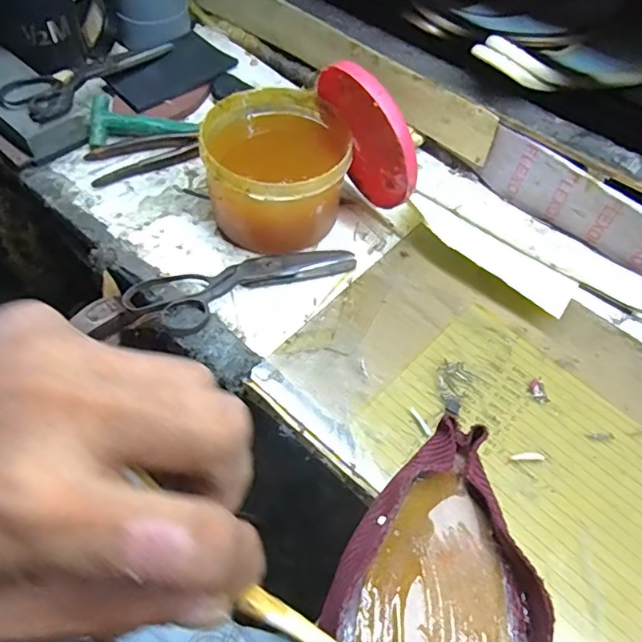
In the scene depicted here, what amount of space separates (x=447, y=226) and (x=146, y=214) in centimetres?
26.4

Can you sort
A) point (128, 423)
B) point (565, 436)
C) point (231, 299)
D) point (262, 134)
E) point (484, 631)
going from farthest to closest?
point (262, 134)
point (231, 299)
point (565, 436)
point (484, 631)
point (128, 423)

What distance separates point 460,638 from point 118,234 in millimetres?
388

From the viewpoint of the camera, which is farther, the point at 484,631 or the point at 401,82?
the point at 401,82

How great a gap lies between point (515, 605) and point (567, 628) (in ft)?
0.349

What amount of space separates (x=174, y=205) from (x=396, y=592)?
37.6 cm

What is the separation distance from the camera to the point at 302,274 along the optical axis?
1.412 feet

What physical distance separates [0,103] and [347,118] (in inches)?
13.10

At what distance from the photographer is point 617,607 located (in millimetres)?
306

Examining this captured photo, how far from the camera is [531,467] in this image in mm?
350

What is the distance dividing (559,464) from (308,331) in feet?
0.648

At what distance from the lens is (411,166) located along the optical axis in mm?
383

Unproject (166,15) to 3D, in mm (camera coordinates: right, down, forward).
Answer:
(-173, -343, 585)

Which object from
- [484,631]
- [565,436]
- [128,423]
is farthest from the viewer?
[565,436]

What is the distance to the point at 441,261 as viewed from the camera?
1.467ft

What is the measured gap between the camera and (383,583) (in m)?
0.213

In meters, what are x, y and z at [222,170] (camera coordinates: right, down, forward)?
(-0.073, -0.111, 0.383)

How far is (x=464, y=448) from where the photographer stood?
10.44 inches

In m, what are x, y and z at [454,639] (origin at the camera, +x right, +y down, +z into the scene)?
(0.053, 0.127, 0.208)

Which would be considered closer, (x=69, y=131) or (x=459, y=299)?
(x=459, y=299)

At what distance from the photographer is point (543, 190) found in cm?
46.1

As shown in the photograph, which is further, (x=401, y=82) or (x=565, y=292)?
(x=401, y=82)

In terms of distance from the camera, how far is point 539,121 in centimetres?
44.1
